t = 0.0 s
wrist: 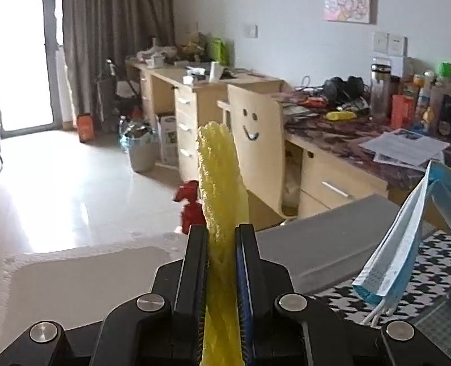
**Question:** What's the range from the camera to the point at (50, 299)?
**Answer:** 27.8 cm

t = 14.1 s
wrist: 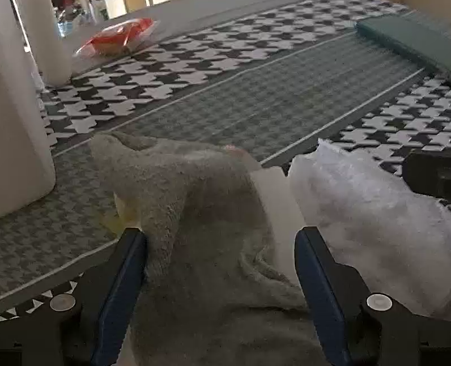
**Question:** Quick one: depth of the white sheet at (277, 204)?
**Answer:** 16.4 cm

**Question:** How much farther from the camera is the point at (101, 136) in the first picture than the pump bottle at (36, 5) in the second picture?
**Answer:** 304.5 cm

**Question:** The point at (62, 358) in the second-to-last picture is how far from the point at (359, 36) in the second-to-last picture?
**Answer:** 163.2 cm

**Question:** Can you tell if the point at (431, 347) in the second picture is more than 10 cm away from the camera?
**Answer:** no

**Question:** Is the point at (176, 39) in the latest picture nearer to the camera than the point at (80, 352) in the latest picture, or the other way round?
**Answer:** the point at (80, 352) in the latest picture

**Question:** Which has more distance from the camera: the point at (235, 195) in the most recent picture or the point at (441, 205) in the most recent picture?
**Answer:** the point at (441, 205) in the most recent picture

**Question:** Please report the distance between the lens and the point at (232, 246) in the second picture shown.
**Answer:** 13.9 cm

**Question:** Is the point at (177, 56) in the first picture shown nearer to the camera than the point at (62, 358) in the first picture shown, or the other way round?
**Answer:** the point at (62, 358) in the first picture shown

